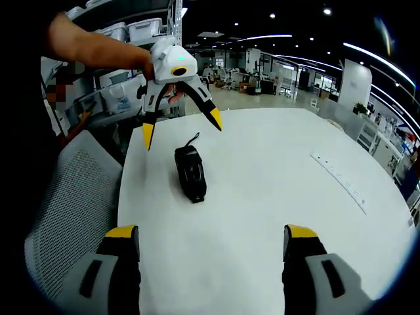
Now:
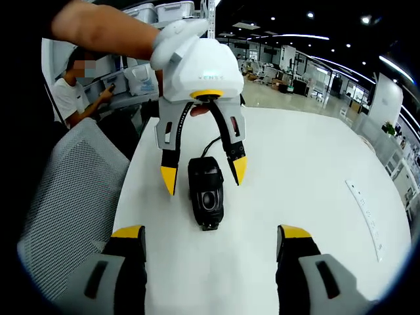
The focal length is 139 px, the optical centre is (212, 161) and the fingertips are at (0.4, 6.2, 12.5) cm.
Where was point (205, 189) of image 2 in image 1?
[188, 164]
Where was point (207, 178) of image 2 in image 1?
[189, 157]
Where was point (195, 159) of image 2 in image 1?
[180, 148]
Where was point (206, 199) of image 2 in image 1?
[191, 168]
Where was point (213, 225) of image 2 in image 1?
[201, 196]
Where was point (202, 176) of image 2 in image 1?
[185, 156]
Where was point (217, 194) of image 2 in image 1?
[199, 168]
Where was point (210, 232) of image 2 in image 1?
[199, 203]
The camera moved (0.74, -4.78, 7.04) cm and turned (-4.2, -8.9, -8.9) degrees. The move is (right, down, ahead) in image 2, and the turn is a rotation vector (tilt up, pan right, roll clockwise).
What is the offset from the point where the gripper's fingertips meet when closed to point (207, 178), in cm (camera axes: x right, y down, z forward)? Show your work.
Same point in image 1: (189, 157)
Lens distortion: small
Corrected for the turn = (189, 157) rotated by (4.2, 8.9, 8.9) degrees = (212, 145)
Shift in y = 145 − 178 = -33 px
Pixels from centre = 145 − 161 = -16 px
Depth = (focal length × move down − pixels from centre × move ahead) ÷ shift = (139 × (-4.78) − (-16) × 7.04) ÷ (-33) = (-664.42 − (-112.64)) ÷ (-33) = -551.78 ÷ (-33) = 16.7 cm
Right of the camera = (x − centre x) × depth ÷ focal length = (207 − 212) × 16.7 ÷ 139 = -0.6 cm
Down from the camera = (y − centre y) × depth ÷ focal length = (178 − 161) × 16.7 ÷ 139 = 2.0 cm
Offset = (right, down, depth) − fingertips = (-0.6, 2.0, 16.7) − (0.4, 6.2, 12.5) = (-1.0, -4.2, 4.2) cm
Between the fingers? no
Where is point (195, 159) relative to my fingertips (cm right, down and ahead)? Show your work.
Same point in image 1: (180, 148)
Lens distortion: small
Corrected for the turn = (180, 148) rotated by (4.2, 8.9, 8.9) degrees = (205, 135)
Shift in y = 135 − 159 = -24 px
Pixels from centre = 135 − 161 = -26 px
Depth = (focal length × move down − pixels from centre × move ahead) ÷ shift = (139 × (-4.78) − (-26) × 7.04) ÷ (-24) = (-664.42 − (-183.04)) ÷ (-24) = -481.38 ÷ (-24) = 20.1 cm
Right of the camera = (x − centre x) × depth ÷ focal length = (195 − 212) × 20.1 ÷ 139 = -2.5 cm
Down from the camera = (y − centre y) × depth ÷ focal length = (159 − 161) × 20.1 ÷ 139 = -0.3 cm
Offset = (right, down, depth) − fingertips = (-2.5, -0.3, 20.1) − (0.4, 6.2, 12.5) = (-2.9, -6.5, 7.6) cm
Between the fingers? no
